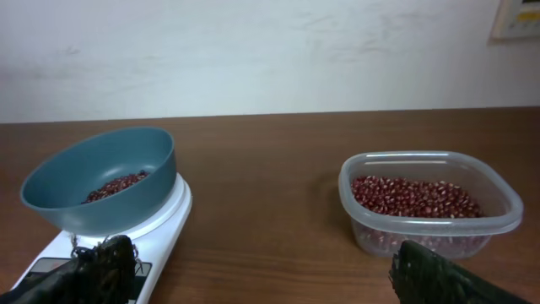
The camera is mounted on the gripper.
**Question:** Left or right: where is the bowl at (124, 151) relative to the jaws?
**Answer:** left

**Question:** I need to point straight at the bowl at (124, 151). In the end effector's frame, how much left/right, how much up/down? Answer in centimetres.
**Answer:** left 21.3cm / down 9.6cm

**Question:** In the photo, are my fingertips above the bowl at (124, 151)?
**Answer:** no

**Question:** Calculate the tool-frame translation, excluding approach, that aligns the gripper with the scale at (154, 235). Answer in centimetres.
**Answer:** left 13.5cm / down 15.4cm

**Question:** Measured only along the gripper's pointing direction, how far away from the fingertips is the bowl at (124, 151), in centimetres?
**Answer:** 29.2cm

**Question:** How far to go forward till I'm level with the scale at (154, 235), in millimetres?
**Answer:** 180mm

